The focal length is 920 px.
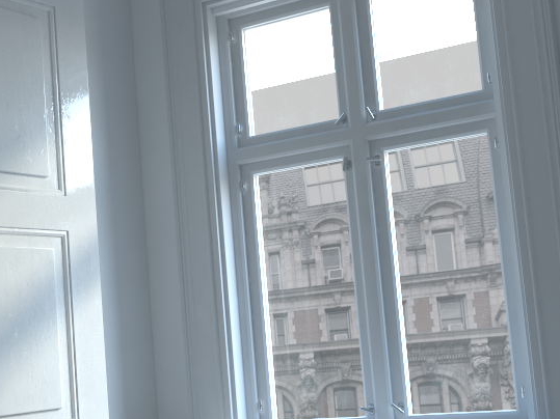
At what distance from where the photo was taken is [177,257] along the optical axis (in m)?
3.47

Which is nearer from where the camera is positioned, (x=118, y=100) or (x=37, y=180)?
(x=37, y=180)

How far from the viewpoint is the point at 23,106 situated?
2.87 m

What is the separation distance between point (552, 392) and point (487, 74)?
104cm

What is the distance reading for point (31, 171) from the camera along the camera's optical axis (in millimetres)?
2859

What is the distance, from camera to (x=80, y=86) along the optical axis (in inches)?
121

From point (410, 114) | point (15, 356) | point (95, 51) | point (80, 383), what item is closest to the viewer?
point (15, 356)

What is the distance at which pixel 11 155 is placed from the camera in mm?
2810

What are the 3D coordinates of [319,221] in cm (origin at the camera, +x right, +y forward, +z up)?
(14, 329, -4)

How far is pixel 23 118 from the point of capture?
2.87 m

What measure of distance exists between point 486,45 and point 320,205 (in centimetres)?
80

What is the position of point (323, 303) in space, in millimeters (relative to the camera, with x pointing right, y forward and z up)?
(155, 3252, -334)

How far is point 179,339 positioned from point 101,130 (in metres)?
0.82

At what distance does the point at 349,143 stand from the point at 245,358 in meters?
0.86

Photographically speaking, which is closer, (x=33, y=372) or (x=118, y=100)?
(x=33, y=372)

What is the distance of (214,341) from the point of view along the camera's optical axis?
3280mm

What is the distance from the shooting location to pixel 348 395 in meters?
3.17

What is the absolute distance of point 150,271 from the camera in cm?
352

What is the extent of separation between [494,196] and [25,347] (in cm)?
154

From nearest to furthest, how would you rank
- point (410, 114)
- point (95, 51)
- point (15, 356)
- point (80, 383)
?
point (15, 356)
point (80, 383)
point (410, 114)
point (95, 51)

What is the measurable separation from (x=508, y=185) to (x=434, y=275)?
15.7 inches

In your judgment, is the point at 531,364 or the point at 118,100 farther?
the point at 118,100

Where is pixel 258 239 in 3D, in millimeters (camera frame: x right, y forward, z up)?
(-80, 3380, -109)
